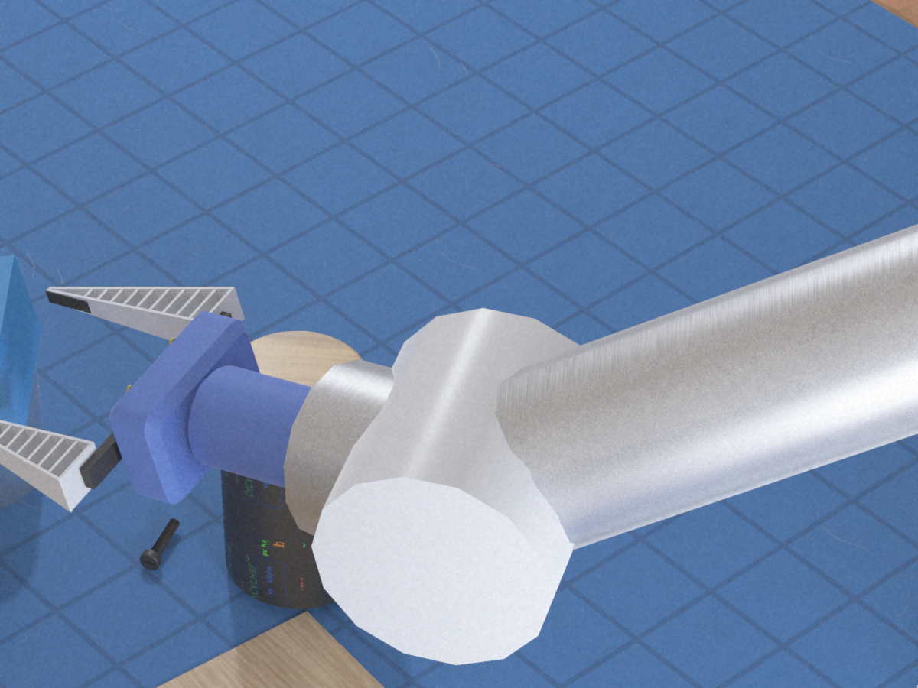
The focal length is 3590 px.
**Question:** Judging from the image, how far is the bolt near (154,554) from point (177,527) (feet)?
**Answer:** 0.1 feet

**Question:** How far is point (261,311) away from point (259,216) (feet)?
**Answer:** 0.3 feet

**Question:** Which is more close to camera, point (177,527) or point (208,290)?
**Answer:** Point (208,290)

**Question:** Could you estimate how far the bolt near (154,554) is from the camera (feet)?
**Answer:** 6.3 feet

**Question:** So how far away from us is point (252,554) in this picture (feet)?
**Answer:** 6.1 feet

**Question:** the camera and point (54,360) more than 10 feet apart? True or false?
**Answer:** False

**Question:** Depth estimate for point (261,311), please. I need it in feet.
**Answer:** 6.8 feet

